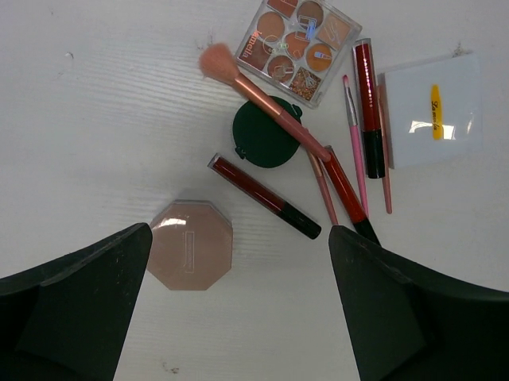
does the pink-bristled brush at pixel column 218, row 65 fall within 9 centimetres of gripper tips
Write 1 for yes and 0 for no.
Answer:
0
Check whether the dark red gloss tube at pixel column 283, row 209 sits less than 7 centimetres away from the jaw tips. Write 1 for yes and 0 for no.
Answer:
0
